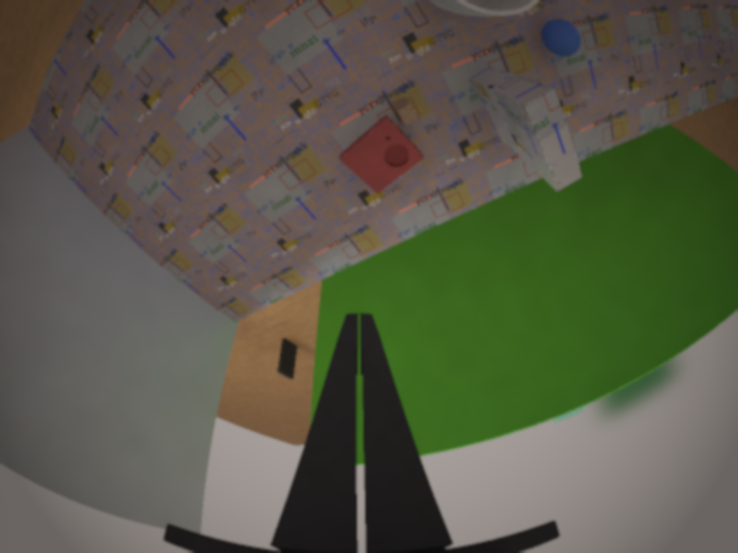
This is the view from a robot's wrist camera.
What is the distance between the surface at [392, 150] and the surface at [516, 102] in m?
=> 0.206 m
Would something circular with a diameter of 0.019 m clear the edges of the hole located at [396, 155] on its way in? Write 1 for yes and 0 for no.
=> 1
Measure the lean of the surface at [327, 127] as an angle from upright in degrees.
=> 90 deg
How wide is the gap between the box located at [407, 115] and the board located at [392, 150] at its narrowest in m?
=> 0.014 m
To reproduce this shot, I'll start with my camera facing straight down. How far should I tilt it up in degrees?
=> 45 deg
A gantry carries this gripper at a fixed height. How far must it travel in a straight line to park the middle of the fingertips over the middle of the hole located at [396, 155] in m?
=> 0.070 m
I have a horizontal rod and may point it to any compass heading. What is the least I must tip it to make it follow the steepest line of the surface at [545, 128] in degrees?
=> 1 deg
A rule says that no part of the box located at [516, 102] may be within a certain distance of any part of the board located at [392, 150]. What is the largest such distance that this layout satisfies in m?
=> 0.119 m
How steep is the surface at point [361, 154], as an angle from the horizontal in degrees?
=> 1 deg
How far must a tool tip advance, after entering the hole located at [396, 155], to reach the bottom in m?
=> 0.012 m
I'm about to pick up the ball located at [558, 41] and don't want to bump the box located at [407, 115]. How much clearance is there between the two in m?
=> 0.216 m
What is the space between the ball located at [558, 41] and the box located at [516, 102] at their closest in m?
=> 0.087 m
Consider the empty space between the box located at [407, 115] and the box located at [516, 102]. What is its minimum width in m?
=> 0.092 m
